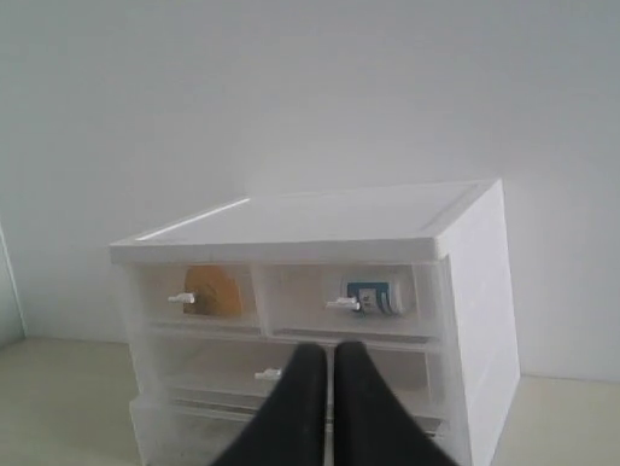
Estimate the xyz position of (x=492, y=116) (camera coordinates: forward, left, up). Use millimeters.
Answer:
(641, -200, 127)

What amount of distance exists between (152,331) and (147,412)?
95 millimetres

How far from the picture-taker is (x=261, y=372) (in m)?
0.57

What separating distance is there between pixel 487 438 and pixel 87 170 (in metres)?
0.71

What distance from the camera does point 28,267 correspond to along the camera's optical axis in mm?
1083

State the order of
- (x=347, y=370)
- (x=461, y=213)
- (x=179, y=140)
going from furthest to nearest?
1. (x=179, y=140)
2. (x=461, y=213)
3. (x=347, y=370)

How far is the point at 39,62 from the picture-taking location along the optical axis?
36.79 inches

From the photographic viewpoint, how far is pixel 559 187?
2.067ft

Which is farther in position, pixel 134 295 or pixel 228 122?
pixel 228 122

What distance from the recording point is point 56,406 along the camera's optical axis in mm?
841

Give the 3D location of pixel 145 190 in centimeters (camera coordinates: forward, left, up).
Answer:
(90.3, 24.6, 6.4)

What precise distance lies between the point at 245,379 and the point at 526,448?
280 millimetres

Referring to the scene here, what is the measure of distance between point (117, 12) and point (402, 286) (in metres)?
0.60

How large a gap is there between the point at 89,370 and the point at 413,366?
0.63 metres

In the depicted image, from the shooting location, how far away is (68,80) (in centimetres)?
91.7

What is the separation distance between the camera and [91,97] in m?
0.90

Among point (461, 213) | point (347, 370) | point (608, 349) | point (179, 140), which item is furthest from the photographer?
point (179, 140)

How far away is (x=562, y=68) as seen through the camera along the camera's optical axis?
0.60 meters

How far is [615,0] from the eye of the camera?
1.843ft

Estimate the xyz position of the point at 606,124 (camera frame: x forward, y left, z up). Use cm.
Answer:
(59.4, -30.0, 11.0)

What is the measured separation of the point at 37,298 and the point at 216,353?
0.64 m

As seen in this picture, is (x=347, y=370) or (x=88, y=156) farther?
(x=88, y=156)

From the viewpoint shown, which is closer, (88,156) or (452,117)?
(452,117)
